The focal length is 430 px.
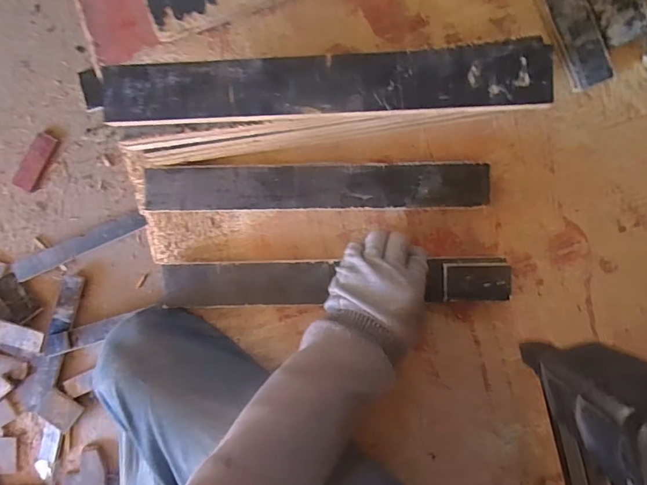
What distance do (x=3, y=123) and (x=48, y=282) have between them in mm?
427

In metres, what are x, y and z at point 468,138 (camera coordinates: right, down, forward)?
(0.157, -0.113, 0.462)

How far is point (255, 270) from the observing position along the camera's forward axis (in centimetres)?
46.8

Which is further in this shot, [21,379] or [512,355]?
[21,379]

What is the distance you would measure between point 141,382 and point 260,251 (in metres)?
0.18

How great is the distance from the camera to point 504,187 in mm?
463

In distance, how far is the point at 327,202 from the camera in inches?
17.95

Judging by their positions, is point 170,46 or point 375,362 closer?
point 375,362

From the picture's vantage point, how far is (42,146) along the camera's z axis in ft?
3.65

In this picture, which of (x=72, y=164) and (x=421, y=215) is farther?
(x=72, y=164)

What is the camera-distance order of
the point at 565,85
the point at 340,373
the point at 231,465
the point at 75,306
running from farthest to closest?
the point at 75,306
the point at 565,85
the point at 340,373
the point at 231,465

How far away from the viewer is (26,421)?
1150 mm

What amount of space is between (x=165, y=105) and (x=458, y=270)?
322mm

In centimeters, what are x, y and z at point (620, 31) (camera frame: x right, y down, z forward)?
(30.0, -21.3, 43.3)

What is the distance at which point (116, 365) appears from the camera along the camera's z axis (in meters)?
0.43

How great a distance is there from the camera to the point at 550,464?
470mm

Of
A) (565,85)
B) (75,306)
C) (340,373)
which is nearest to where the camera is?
(340,373)

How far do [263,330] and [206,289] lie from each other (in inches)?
3.10

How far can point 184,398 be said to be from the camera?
16.39 inches

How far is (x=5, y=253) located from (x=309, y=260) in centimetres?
107.7

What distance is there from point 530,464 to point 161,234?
0.49m

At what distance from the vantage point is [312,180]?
455 millimetres

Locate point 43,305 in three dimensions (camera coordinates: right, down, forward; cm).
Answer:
(-74.4, 16.7, 113.3)
